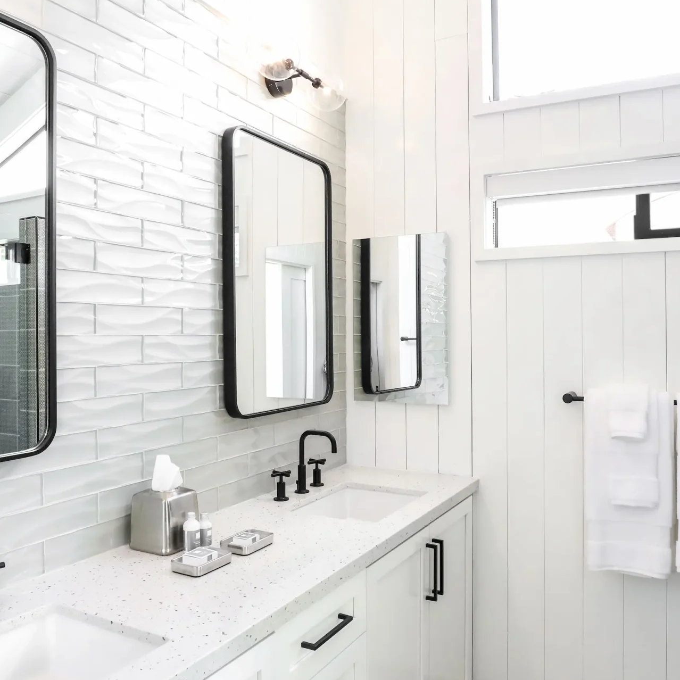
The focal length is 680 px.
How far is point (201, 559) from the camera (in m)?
1.504
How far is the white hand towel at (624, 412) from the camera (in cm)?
210.4
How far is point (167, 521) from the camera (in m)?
1.640
